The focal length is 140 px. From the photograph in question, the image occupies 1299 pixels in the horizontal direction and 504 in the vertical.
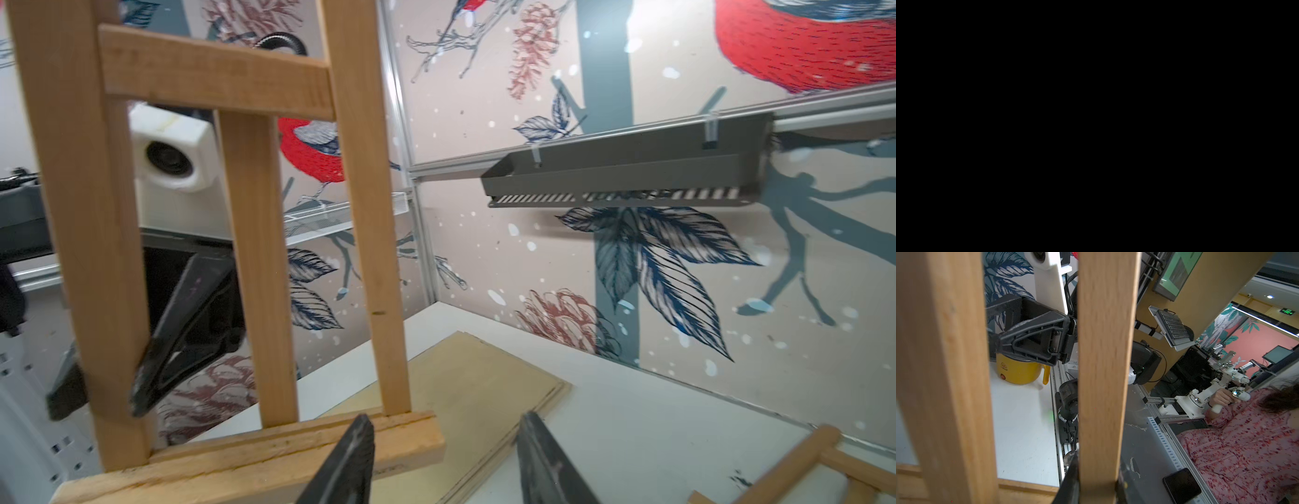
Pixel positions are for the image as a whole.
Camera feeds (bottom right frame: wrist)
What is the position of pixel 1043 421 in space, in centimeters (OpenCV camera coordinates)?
(-18.0, 14.6, 48.0)

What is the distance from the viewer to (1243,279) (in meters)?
0.847

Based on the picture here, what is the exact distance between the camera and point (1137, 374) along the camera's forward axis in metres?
0.488

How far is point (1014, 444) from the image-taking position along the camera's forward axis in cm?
39.9

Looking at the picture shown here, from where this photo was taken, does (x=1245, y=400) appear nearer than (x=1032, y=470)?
No

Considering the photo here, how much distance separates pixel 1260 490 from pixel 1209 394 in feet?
1.401

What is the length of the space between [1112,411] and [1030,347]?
0.475ft

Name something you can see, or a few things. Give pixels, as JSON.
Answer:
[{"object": "yellow pot", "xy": [1018, 369]}]

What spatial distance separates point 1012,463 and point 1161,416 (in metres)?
0.656

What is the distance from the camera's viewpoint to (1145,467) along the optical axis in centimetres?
51.6

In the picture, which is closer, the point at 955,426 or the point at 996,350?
the point at 955,426

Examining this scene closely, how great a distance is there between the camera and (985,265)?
0.406 metres

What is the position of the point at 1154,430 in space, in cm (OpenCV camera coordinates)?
(27.4, 24.4, 67.2)

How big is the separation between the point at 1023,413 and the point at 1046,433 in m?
0.100

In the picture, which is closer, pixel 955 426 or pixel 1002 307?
pixel 955 426

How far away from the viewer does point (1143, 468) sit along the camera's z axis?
1.679ft

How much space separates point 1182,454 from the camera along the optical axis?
638mm

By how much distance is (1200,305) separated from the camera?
879mm
